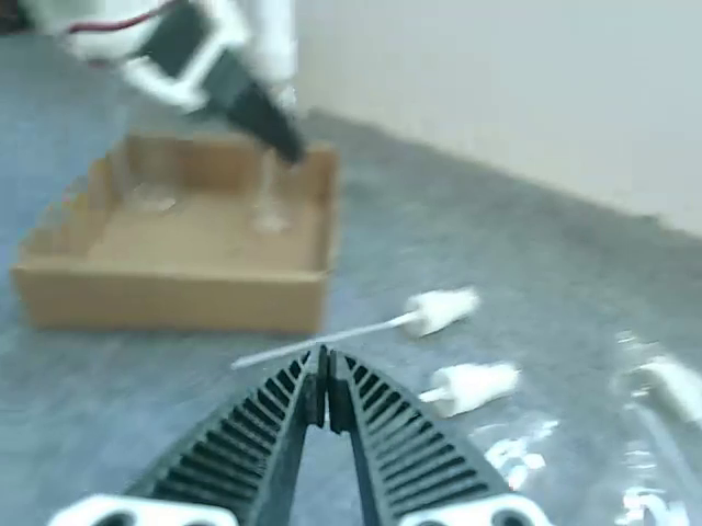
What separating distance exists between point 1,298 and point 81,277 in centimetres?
7.3

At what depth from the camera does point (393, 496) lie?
0.08m

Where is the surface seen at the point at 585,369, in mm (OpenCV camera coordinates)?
(126, 60, 281)

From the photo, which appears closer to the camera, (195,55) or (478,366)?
(195,55)

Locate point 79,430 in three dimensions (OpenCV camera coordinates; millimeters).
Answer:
(-125, 74, 219)

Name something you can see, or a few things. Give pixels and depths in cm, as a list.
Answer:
- pale wall (527, 99): 41.7 cm
- loose tops (439, 310): 27.9 cm

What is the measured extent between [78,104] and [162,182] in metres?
0.20

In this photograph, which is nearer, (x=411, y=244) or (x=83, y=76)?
(x=411, y=244)

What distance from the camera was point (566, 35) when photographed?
382mm

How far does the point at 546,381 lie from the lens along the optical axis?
27.1 cm

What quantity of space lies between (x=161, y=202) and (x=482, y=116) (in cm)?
27.9

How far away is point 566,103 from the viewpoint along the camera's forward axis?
40.4 centimetres

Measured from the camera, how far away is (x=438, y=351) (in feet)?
0.92

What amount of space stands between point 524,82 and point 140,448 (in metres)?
0.38

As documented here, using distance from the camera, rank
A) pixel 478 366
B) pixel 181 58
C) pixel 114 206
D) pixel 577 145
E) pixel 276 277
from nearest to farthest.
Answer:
pixel 181 58, pixel 276 277, pixel 478 366, pixel 114 206, pixel 577 145

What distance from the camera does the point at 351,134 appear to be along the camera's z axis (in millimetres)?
491

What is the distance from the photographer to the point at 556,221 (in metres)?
0.40

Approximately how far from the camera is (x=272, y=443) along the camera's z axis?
9.4cm
